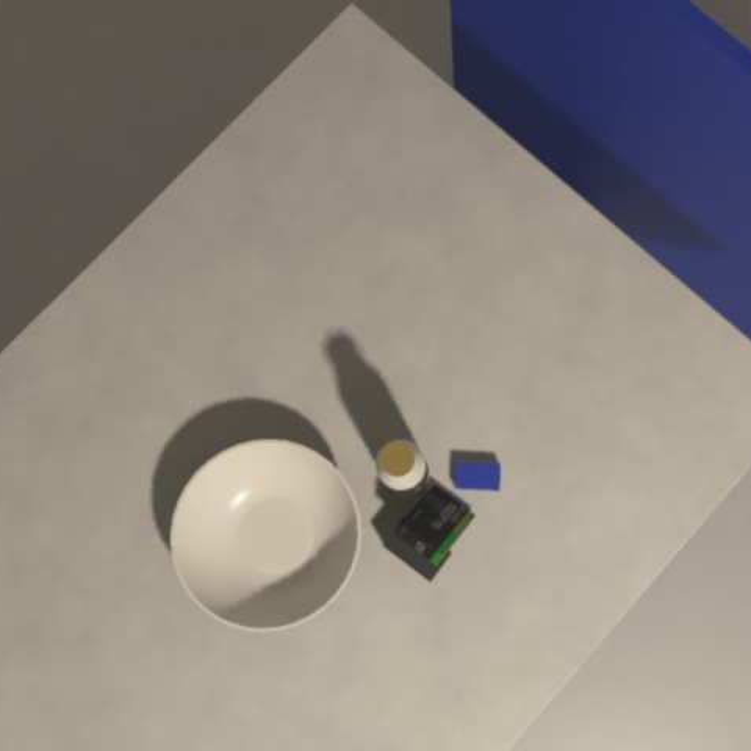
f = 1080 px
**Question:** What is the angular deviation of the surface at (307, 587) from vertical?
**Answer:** ~48 deg

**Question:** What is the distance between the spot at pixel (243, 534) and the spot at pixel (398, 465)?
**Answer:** ~22.1 centimetres

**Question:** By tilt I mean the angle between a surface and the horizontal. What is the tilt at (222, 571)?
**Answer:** ~41 deg

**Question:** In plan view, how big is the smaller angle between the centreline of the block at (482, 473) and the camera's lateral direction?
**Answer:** ~4 deg

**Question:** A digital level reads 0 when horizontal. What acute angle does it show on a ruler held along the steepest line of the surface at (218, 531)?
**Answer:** ~38 deg

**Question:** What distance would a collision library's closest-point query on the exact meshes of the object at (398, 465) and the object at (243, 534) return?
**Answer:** ~3.1 centimetres

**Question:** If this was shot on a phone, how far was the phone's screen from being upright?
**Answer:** ~78 deg

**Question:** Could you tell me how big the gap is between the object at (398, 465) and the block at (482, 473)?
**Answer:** ~2.8 centimetres

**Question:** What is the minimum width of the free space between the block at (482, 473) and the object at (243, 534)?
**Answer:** ~10.3 centimetres

